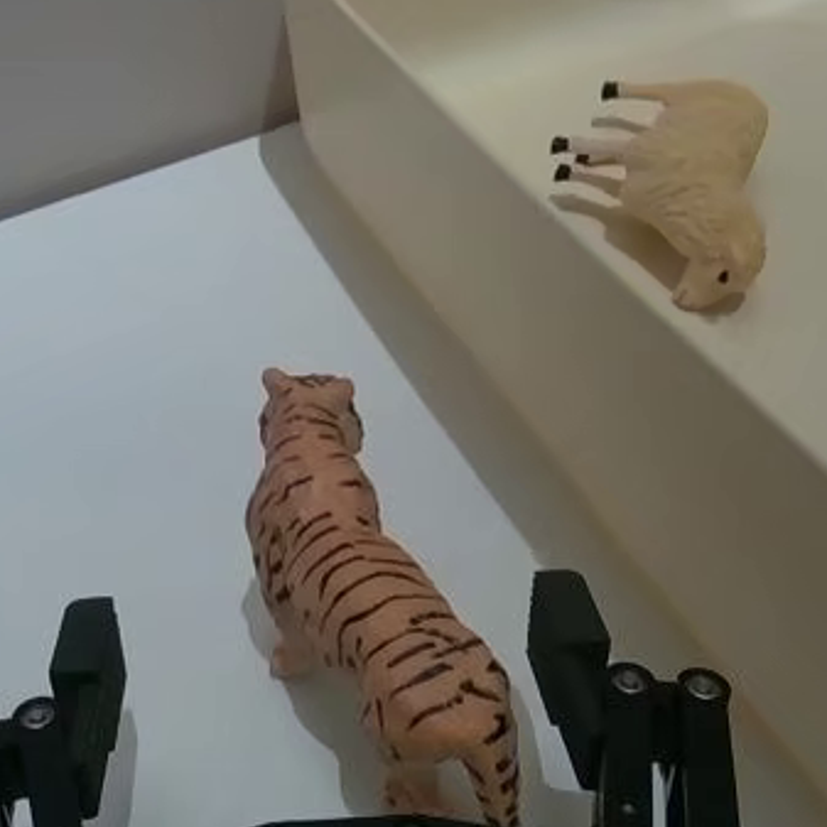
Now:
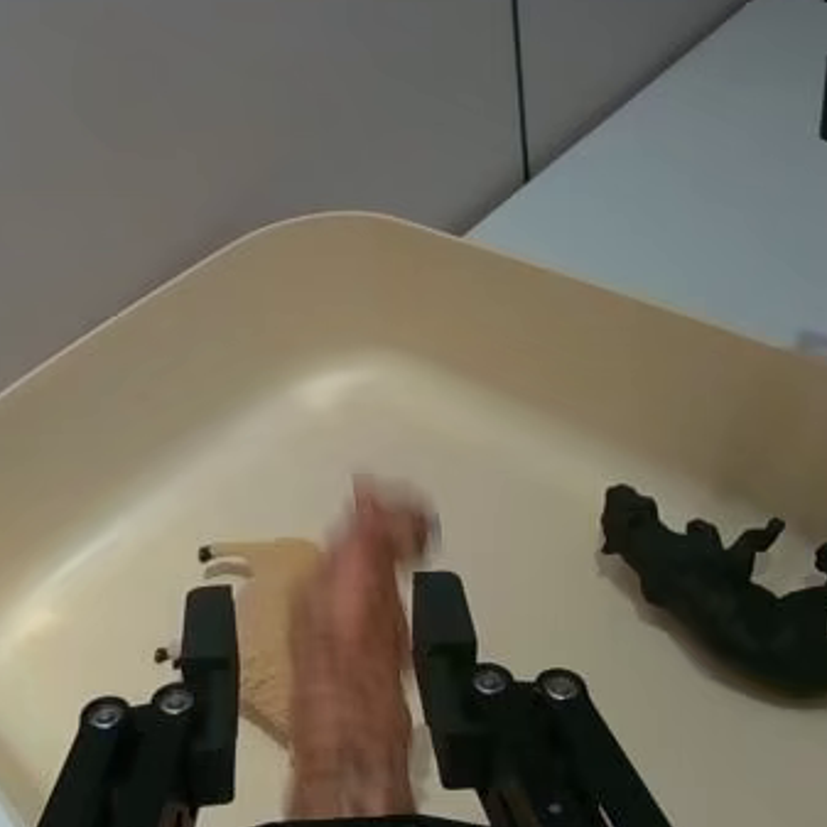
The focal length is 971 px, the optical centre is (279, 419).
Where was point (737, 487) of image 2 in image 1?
out of view
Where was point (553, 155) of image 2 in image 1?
out of view
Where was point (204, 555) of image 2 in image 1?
[608, 93]
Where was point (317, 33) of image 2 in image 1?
out of view
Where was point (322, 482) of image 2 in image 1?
[750, 80]
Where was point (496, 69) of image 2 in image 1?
out of view
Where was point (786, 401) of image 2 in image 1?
out of view
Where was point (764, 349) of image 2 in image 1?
out of view
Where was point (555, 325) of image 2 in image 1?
out of view
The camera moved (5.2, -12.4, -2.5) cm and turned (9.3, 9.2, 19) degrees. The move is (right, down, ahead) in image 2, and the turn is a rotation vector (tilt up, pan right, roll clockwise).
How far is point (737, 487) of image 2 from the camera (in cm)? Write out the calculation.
Same point in image 1: out of view, so can't triangulate
Depth by eye ~ 33.2 cm
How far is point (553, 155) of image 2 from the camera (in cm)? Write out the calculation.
Same point in image 1: out of view, so can't triangulate
Depth by eye ~ 55.5 cm
